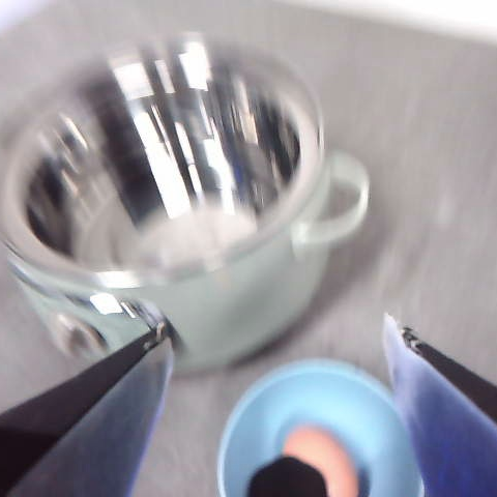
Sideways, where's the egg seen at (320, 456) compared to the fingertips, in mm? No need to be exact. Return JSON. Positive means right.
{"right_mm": 25}
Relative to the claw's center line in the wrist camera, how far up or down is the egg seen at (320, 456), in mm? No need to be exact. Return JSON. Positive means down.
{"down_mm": 158}
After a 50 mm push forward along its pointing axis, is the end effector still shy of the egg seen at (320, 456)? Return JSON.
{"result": true}
